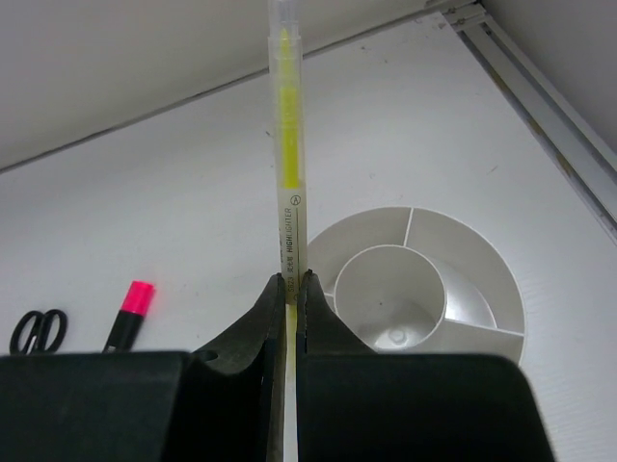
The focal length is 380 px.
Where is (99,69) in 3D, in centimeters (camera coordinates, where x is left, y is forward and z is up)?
(28.4, 50.8, 22.1)

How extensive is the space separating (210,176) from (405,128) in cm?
23.4

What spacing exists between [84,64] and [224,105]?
7.43 inches

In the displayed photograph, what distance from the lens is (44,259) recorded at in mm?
463

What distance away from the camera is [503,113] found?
398 millimetres

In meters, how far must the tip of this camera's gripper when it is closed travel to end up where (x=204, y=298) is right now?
0.255

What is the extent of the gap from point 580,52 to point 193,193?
0.451 metres

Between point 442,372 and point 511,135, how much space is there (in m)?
0.415

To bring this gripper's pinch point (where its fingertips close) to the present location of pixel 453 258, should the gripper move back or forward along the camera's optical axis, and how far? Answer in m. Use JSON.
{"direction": "forward", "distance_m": 0.144}

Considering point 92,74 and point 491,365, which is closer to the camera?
point 491,365

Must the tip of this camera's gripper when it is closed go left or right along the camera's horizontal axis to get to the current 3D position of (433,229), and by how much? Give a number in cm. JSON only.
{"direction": "right", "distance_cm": 9.4}

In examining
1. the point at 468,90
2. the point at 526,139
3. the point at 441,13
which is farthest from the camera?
the point at 441,13

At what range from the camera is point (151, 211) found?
45.8 centimetres

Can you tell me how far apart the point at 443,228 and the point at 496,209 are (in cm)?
11.0

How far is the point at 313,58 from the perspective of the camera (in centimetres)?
52.2

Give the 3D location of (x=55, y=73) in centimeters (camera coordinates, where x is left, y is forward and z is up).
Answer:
(33.9, 50.0, 21.3)

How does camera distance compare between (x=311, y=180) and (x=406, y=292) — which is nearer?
(x=406, y=292)

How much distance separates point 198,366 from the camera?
0.123ft

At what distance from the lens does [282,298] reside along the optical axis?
113mm

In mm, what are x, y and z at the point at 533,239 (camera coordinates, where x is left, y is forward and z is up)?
(-192, 325, -5)

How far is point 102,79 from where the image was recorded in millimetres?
520

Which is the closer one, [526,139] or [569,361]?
[569,361]

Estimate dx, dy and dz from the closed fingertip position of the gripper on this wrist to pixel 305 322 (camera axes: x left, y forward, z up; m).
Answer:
(-0.004, -0.054, -0.003)

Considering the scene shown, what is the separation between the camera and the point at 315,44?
1.777ft

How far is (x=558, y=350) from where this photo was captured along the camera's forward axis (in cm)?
28.0

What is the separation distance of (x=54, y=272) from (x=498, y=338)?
473 mm

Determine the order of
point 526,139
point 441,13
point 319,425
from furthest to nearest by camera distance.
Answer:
point 441,13
point 526,139
point 319,425
